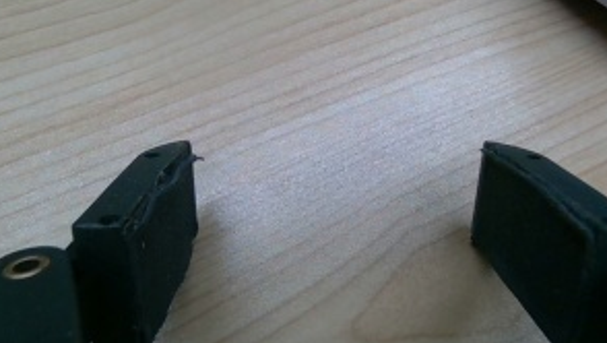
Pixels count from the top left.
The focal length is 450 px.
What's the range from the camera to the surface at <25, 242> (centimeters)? The depth is 10.6 centimeters.
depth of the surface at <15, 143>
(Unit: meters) About 0.117 meters from the camera.
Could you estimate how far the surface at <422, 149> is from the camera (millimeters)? The camera is 119 millimeters from the surface at <422, 149>.
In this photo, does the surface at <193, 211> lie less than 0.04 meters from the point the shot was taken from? no
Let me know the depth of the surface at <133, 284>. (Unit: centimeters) About 6.7 centimeters.
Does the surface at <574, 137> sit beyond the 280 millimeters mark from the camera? no
